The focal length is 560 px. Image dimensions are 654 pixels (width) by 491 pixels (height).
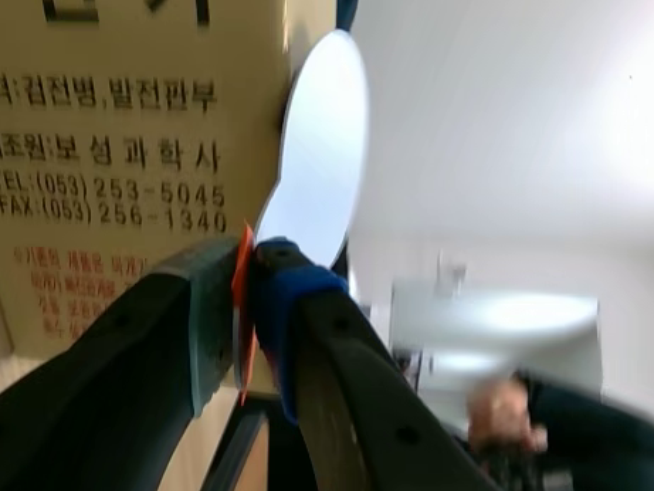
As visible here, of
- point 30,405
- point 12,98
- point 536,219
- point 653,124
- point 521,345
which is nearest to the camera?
point 30,405

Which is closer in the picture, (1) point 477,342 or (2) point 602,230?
(2) point 602,230

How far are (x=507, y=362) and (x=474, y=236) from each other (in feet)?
3.099

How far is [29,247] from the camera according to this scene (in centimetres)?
16.8

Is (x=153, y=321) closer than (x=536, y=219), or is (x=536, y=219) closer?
(x=153, y=321)

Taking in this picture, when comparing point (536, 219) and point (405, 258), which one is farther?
point (405, 258)

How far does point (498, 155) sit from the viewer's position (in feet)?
5.783

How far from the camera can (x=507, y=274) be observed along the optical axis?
2.397 meters

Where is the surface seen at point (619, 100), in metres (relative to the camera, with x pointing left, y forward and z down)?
(-0.745, 1.439, -0.372)

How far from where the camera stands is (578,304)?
233.4 cm

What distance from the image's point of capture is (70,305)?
175 mm

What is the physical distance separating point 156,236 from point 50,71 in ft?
0.168

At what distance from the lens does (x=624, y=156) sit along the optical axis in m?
1.665

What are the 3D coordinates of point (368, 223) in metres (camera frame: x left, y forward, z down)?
(-0.172, 2.385, -0.094)

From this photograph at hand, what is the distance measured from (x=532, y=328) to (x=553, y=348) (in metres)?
0.218

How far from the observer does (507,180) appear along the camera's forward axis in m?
1.896

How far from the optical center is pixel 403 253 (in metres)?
2.499

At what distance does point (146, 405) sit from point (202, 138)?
7.9 centimetres

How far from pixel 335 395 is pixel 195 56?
93 millimetres

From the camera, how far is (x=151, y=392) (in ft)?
0.274

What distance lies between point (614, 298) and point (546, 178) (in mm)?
779

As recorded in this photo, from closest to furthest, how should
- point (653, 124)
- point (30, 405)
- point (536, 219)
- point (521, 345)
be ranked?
point (30, 405) → point (653, 124) → point (536, 219) → point (521, 345)

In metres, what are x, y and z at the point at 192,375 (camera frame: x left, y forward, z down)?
(0.024, 0.098, 0.023)
